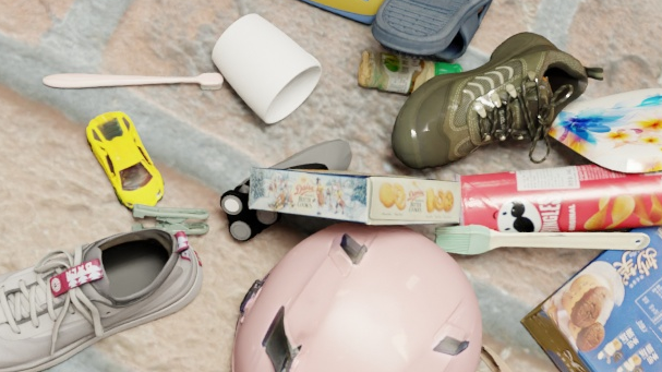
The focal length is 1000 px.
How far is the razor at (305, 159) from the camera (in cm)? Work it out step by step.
Edge pixels: (226, 220), (352, 157)
True size across the view ~ 14.1 cm
Apparent size = sqrt((352 - 226)**2 + (220 - 157)**2) = 141 px
Depth = focal length * true size / apparent size = 1000 * 14.1 / 141 = 100.0 cm
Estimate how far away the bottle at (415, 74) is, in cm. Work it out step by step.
Edge pixels: (361, 53), (462, 70)
True size across the view ~ 11.1 cm
Apparent size = sqrt((462 - 361)**2 + (70 - 53)**2) = 102 px
Depth = focal length * true size / apparent size = 1000 * 11.1 / 102 = 108.8 cm
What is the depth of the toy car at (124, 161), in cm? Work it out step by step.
Edge pixels: (101, 114), (151, 206)
True size across the view ~ 10.4 cm
Apparent size = sqrt((151 - 101)**2 + (206 - 114)**2) = 105 px
Depth = focal length * true size / apparent size = 1000 * 10.4 / 105 = 99.0 cm
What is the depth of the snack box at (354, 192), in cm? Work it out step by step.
Edge pixels: (248, 189), (461, 207)
True size across the view ~ 19.8 cm
Apparent size = sqrt((461 - 248)**2 + (207 - 189)**2) = 214 px
Depth = focal length * true size / apparent size = 1000 * 19.8 / 214 = 92.5 cm
